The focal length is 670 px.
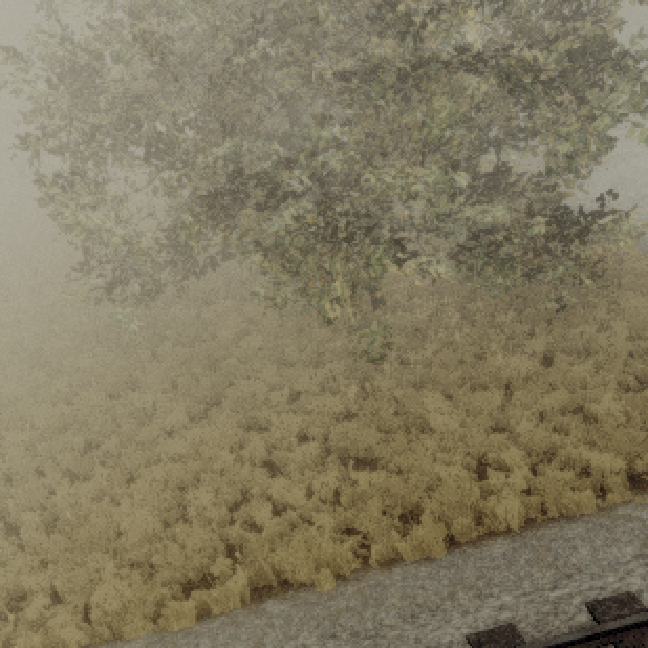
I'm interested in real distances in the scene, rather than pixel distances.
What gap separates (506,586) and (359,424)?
452cm

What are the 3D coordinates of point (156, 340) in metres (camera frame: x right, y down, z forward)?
(-4.54, 0.50, 17.52)

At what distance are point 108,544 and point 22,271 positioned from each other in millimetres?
18480

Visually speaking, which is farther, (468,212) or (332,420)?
(468,212)

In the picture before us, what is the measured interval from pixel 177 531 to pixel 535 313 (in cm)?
895

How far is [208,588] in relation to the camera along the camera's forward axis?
32.0 ft

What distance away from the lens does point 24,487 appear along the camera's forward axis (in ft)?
41.2

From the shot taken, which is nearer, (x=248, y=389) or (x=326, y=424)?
(x=326, y=424)

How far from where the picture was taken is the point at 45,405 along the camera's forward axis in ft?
49.2

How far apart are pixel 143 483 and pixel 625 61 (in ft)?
35.3

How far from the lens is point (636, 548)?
28.8 feet

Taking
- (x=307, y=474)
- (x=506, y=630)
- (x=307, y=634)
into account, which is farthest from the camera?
(x=307, y=474)

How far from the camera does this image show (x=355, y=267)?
38.5 feet

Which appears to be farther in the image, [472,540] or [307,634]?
[472,540]

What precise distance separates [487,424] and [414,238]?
4.09m

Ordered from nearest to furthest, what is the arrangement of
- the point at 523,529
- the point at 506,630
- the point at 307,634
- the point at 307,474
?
the point at 506,630 → the point at 307,634 → the point at 523,529 → the point at 307,474

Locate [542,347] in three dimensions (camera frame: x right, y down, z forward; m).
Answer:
(4.10, 0.54, 13.71)

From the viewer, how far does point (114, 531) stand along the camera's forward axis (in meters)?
10.9

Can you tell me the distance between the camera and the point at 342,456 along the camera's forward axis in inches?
485

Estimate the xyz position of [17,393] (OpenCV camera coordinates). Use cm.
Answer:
(-789, 181, 1622)

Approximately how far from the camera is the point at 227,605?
356 inches

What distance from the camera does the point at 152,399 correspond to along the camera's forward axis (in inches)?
573

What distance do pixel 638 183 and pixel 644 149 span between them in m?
3.69
